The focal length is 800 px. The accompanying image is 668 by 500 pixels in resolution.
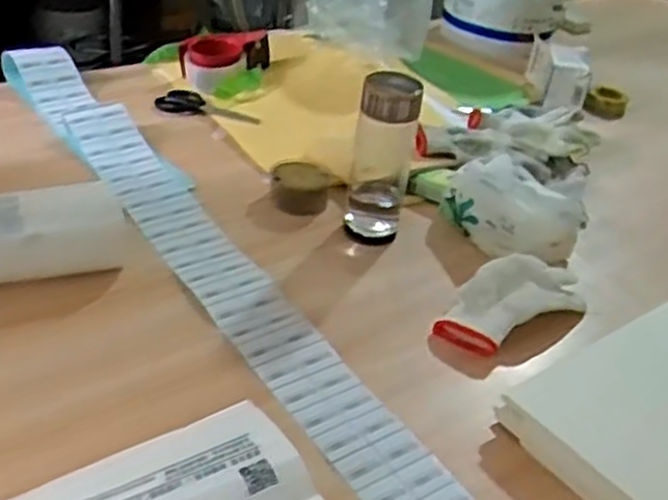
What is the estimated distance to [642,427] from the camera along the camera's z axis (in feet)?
3.010

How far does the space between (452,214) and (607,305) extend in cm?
20.6

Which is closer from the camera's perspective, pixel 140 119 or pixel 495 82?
pixel 140 119

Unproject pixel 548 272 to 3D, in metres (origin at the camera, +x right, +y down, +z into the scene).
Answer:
(0.223, 0.023, 0.840)

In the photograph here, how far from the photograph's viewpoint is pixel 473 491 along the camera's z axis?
2.169 feet

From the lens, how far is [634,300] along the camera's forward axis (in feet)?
2.836

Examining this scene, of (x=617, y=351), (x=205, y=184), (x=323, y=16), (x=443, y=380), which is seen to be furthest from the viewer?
(x=323, y=16)

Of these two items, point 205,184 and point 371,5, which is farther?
point 371,5

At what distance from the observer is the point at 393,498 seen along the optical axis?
2.063ft

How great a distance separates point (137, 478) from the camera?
57.5cm

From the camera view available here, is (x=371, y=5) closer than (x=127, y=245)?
No

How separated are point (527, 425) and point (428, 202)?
0.397 m

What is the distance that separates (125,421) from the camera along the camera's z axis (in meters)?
0.689

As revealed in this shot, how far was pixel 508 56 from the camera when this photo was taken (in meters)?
1.374

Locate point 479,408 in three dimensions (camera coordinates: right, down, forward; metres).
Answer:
(0.130, 0.142, 0.721)

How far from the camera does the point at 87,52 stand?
103.67 inches

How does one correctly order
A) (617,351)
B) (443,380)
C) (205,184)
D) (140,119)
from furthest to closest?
(140,119) → (205,184) → (617,351) → (443,380)

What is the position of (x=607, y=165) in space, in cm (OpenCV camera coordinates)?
(40.5, -12.5, 119.3)

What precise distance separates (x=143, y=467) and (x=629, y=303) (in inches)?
21.60

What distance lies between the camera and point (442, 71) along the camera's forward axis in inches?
56.48

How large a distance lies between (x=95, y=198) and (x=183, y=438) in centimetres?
28.7

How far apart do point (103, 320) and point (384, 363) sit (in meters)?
0.273

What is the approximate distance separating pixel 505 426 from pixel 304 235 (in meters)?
0.329
